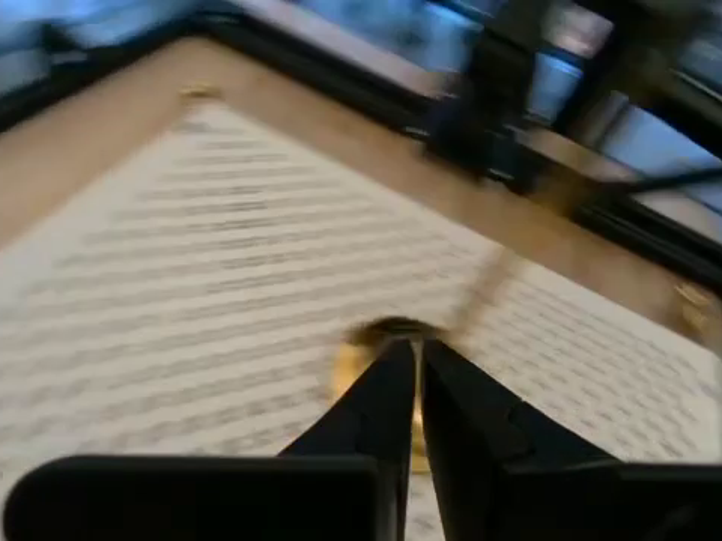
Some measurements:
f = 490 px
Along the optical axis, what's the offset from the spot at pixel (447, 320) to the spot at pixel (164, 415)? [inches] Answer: -2.3
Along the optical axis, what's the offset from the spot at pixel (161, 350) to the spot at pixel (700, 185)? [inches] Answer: 11.7
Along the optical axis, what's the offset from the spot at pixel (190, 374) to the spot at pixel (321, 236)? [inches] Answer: 2.4
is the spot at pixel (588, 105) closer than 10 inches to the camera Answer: Nope.
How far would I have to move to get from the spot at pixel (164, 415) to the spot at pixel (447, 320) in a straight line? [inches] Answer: 5.0
